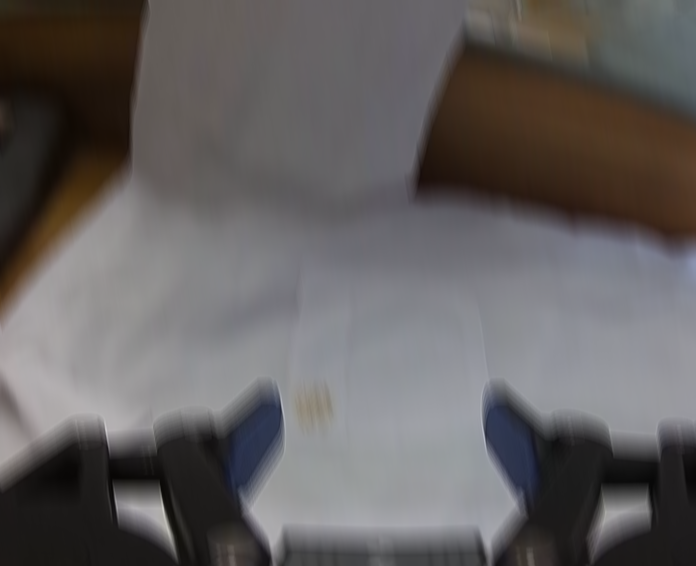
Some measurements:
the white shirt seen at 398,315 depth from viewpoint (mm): 324
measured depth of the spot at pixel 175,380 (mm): 276
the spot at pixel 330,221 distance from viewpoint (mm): 332
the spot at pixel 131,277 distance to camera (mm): 318
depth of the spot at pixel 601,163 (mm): 340
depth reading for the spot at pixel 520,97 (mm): 315
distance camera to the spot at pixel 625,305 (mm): 348
